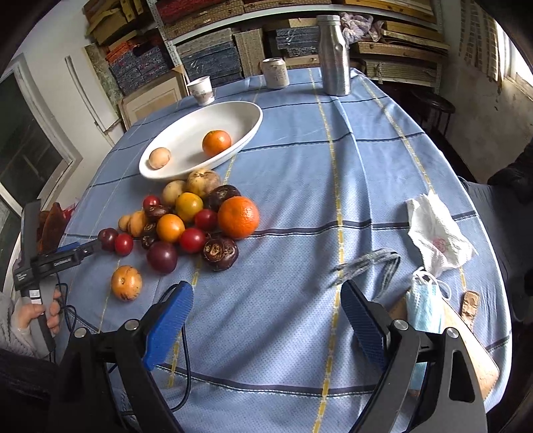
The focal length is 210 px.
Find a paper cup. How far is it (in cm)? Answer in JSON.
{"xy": [202, 90], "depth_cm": 48.0}
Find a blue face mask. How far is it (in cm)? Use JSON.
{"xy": [426, 306], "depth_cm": 11.3}
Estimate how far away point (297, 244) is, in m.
0.211
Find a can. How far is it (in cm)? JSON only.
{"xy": [275, 72], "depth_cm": 42.7}
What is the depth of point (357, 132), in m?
0.301
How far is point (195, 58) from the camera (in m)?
0.986
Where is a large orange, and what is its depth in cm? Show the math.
Position in the image: (238, 216)
Edge pixels: (223, 202), (253, 232)
Size in the image = √((253 - 223)² + (232 - 202)²) = 42 px
Physical size ≈ 4.5 cm
Distance from the camera = focal length · physical size / size in the image = 210 · 4.5 / 42 = 22.5 cm
